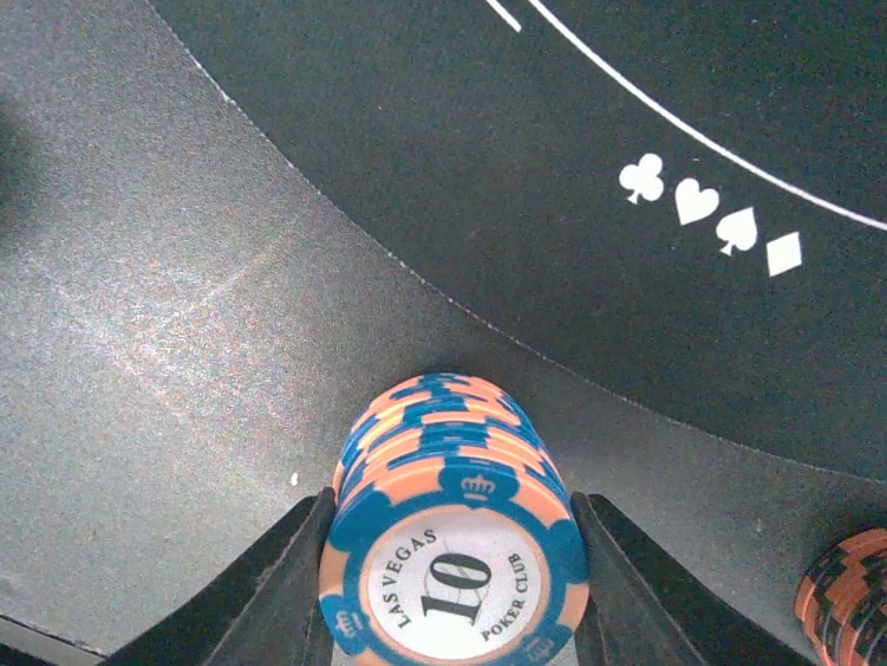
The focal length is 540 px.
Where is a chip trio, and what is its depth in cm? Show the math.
Position in the image: (453, 562)
Opposite edges: (335, 518), (574, 520)
Apparent span = √((574 - 335)² + (520 - 518)²) = 239 px
True span ≈ 3.4 cm
Distance = focal length · true span / apparent span = 540 · 3.4 / 239 = 7.7 cm
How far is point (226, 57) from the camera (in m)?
0.097
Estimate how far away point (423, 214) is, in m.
0.104
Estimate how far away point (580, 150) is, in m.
0.101
